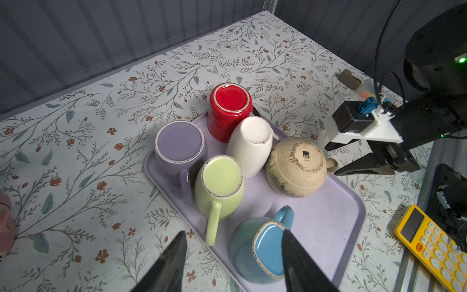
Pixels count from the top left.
Compared with the left side of the image, does the right side show less or more of the lavender tray at (329, 213)?
More

If this photo were rotated 90 degrees clockwise, would the lavender tray at (329, 213) end up nearer the top or bottom?
Bottom

